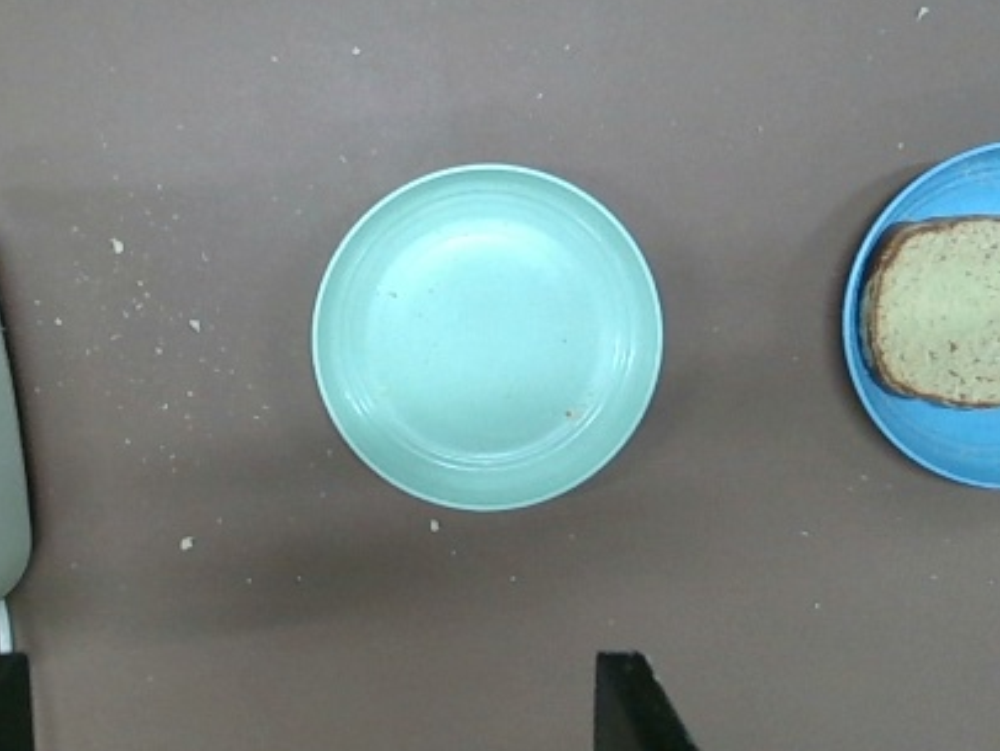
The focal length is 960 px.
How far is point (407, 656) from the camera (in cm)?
58.7
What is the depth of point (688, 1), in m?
0.548
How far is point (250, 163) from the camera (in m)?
0.564
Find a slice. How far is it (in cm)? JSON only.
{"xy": [986, 311], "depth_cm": 53.2}
